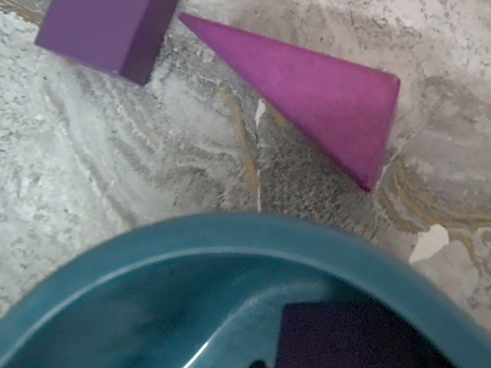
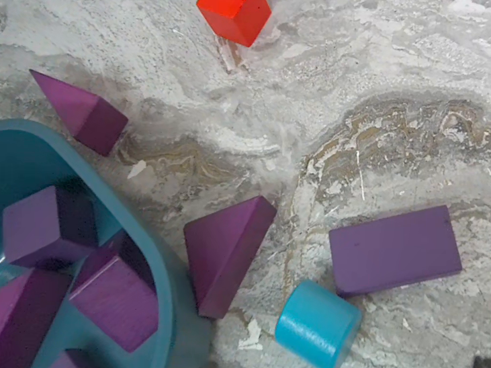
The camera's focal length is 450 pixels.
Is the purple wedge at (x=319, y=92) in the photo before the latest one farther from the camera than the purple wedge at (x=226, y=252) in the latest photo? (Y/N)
N

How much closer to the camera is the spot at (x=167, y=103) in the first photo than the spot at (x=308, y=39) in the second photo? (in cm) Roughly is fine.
14 cm

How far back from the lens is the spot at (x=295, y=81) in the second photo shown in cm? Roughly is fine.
28 cm

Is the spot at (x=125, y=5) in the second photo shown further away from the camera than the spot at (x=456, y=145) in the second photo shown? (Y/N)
Y

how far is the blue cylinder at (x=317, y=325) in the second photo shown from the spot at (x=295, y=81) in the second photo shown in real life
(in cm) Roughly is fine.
14 cm

